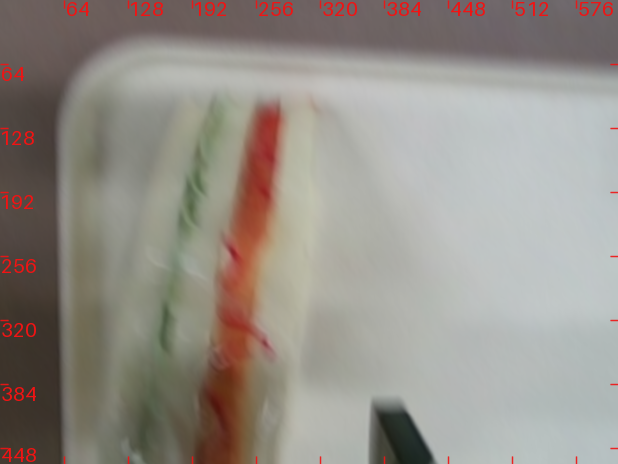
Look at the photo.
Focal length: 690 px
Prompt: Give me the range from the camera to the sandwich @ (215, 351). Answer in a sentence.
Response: The depth is 19.3cm.

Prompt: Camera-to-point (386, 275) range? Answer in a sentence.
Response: It's 25.3cm away.

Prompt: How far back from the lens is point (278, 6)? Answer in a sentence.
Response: I'd estimate 22.9cm.

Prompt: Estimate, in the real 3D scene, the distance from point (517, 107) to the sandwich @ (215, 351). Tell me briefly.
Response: Estimated: 12.9cm.

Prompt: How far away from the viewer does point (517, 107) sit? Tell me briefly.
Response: Close to 23.4cm.

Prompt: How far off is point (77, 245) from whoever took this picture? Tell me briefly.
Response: Maybe 25.1cm.

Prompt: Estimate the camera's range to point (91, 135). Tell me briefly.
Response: Roughly 24.0cm from the viewpoint.

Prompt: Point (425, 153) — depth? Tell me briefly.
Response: 24.0cm, roughly.

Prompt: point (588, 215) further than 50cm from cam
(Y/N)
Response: N

